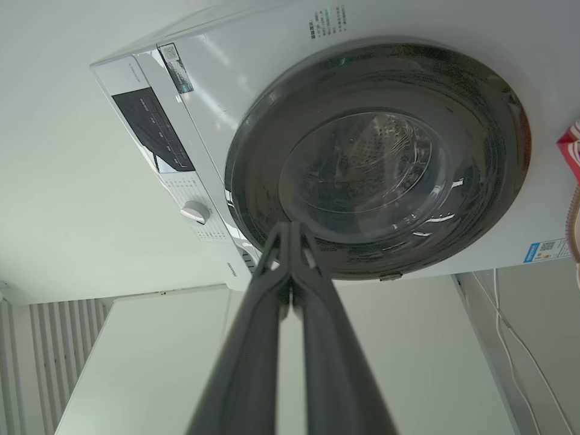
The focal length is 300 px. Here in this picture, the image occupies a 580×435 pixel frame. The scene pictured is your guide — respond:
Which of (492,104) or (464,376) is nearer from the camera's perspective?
(492,104)

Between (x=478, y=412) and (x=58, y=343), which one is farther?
(x=58, y=343)

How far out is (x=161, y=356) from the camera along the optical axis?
5.063ft

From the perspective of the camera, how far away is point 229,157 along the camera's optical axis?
0.453 meters

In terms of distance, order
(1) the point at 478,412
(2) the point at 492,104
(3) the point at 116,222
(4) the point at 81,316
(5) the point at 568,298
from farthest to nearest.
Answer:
(4) the point at 81,316
(3) the point at 116,222
(1) the point at 478,412
(5) the point at 568,298
(2) the point at 492,104

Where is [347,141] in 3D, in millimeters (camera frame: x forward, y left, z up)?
(523, -100, 134)

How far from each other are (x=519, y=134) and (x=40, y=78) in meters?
1.379

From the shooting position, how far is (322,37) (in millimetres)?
378

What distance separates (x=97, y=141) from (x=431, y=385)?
5.339 feet

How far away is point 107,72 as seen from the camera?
0.422 metres

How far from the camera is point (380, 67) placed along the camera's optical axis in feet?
1.171

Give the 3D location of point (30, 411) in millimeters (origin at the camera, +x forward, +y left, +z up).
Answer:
(2115, 1936, -1452)

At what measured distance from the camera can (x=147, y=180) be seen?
127.2 cm

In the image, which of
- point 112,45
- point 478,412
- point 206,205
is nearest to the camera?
point 206,205

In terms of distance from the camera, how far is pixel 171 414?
1316 mm

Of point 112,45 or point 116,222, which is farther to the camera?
point 116,222

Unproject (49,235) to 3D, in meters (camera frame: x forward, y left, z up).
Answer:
(1.558, 1.289, -0.098)

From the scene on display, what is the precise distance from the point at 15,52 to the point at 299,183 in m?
1.124

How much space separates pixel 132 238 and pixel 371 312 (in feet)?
4.152

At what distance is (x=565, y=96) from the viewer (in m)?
0.420

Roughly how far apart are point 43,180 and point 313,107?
1459 mm

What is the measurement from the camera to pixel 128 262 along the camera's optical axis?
168.4 cm

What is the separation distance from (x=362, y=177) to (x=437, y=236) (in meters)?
0.186
